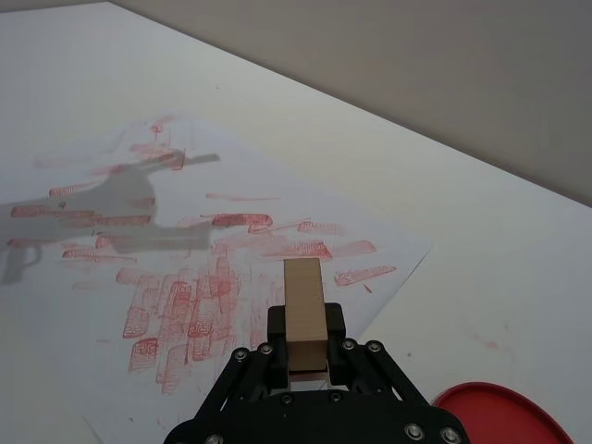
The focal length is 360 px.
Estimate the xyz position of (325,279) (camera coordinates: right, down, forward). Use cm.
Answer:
(1.6, 3.5, 21.9)

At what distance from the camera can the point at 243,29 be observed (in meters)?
0.462

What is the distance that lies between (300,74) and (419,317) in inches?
13.09

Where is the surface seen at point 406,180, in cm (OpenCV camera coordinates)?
(8.9, -3.4, 29.7)

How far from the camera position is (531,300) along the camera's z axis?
218 mm

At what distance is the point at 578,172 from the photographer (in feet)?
0.969

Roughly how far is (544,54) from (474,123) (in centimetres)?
7.2

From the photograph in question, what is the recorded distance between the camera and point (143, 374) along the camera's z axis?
16.9cm

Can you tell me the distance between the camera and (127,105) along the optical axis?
14.25 inches

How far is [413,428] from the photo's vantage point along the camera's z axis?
0.314 feet

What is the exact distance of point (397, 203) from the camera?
27.4 centimetres

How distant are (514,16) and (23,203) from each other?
1.275ft

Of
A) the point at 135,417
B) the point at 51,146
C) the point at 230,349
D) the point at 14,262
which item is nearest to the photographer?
the point at 135,417

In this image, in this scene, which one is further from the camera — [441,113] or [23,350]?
[441,113]

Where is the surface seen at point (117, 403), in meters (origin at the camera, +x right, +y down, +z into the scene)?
(-0.080, 0.080, 0.159)

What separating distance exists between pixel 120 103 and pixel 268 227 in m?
0.232

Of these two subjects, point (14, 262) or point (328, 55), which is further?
point (328, 55)

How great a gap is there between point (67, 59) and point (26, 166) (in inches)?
9.01

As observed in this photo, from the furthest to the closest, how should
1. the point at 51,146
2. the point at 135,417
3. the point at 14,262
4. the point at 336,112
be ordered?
1. the point at 336,112
2. the point at 51,146
3. the point at 14,262
4. the point at 135,417

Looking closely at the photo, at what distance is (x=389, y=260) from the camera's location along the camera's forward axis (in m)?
0.234

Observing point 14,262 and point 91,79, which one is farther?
point 91,79

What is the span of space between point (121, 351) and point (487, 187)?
0.285 meters

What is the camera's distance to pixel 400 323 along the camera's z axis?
20.0 cm
